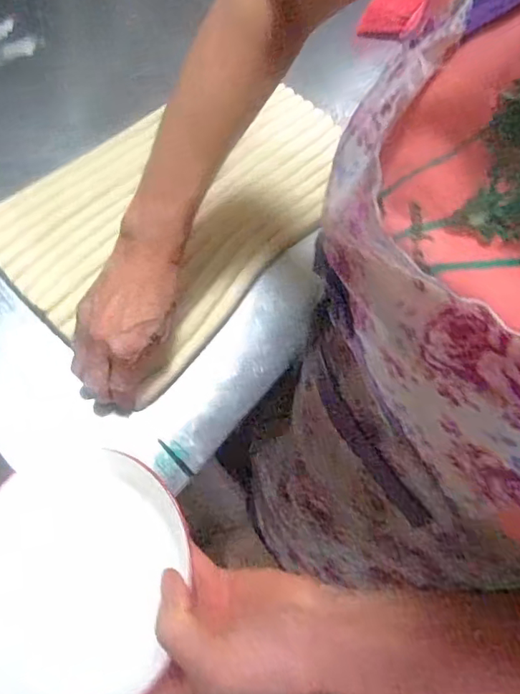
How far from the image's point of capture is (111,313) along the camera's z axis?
38.1 centimetres

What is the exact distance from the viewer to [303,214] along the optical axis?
1.860ft

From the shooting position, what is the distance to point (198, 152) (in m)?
0.353

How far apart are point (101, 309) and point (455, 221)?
254mm

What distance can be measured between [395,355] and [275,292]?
0.935ft

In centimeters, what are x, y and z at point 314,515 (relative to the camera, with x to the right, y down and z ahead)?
(3.7, 13.6, 52.8)

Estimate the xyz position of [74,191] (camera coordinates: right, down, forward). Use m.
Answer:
(-0.199, -0.168, 0.504)

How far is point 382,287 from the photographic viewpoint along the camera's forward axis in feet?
0.833

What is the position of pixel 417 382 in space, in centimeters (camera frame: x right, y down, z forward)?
(6.4, 0.9, 25.4)

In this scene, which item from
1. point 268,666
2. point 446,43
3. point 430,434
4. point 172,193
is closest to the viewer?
point 446,43

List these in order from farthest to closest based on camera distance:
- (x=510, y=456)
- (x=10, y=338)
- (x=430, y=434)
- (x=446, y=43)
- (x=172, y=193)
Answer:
(x=10, y=338), (x=172, y=193), (x=430, y=434), (x=510, y=456), (x=446, y=43)

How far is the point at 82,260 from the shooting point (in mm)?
478

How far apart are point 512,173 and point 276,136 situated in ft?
1.482

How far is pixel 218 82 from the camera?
1.071 feet

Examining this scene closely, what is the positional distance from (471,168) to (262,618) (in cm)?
25.6

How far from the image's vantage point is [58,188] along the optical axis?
49.8cm

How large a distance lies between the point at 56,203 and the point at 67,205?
1.1 centimetres

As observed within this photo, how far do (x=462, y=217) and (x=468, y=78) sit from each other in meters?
0.056

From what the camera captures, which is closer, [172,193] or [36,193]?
[172,193]

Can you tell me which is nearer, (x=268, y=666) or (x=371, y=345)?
(x=371, y=345)

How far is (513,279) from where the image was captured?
8.66 inches

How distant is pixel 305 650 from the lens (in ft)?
1.041

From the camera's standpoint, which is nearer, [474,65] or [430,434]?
[474,65]
